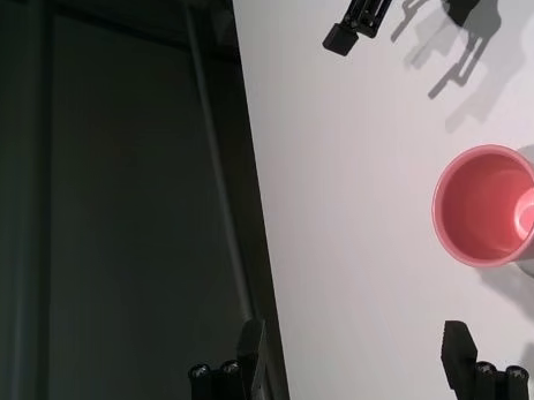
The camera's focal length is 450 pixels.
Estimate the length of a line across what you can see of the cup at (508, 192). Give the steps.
True size ≈ 6.0 cm
Edges: (500, 147), (520, 259)
Size in pixels = √((520 - 500)² + (259 - 147)²) = 114 px
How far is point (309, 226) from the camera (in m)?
0.514
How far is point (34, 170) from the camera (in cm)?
71.5
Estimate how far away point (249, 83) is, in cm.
66.0
